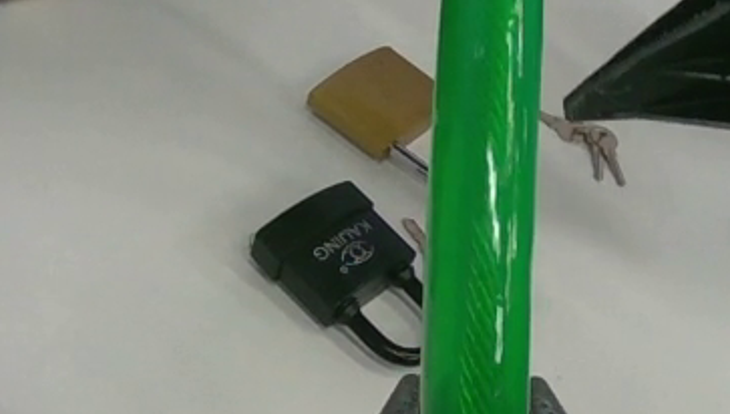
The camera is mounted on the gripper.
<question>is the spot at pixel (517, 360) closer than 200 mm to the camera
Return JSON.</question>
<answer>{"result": true}</answer>
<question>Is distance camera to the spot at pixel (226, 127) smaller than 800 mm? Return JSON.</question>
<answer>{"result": true}</answer>
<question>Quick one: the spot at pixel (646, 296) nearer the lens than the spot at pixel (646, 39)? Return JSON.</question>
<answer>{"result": false}</answer>
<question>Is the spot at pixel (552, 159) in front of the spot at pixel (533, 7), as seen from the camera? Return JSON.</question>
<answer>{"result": false}</answer>
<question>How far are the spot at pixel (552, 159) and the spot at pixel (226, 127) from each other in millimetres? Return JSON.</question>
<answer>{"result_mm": 177}</answer>
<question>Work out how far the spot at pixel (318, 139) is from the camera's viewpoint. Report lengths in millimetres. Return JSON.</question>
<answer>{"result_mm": 454}</answer>
